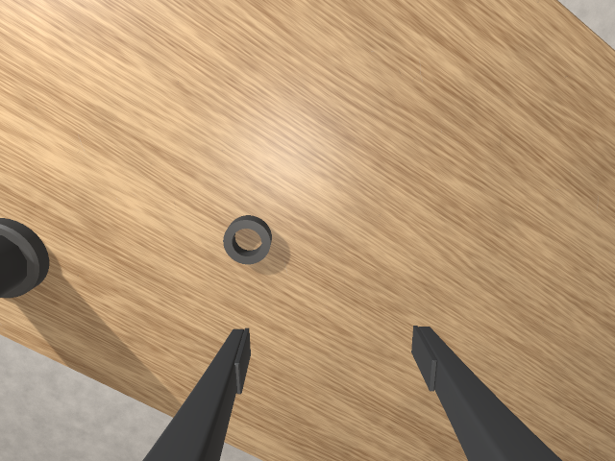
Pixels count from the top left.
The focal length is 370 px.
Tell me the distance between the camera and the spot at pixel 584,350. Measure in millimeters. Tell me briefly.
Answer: Its depth is about 471 millimeters.
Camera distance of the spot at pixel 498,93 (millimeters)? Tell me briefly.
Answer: The camera is 377 millimeters from the spot at pixel 498,93.
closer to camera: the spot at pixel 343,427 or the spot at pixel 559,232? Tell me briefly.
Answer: The spot at pixel 559,232, by the look of it.
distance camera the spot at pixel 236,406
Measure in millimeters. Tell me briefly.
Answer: I'd say 494 millimeters.
